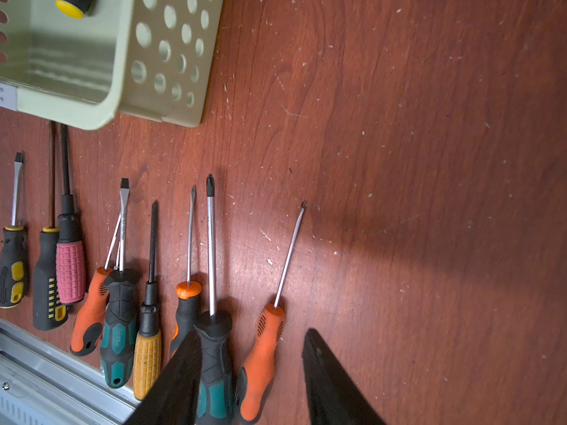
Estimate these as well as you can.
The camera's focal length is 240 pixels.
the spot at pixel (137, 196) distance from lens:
19.2 centimetres
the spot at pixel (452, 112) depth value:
14.3 centimetres
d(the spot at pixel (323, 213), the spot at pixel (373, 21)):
10.8 centimetres
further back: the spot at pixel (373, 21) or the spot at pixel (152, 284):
the spot at pixel (152, 284)
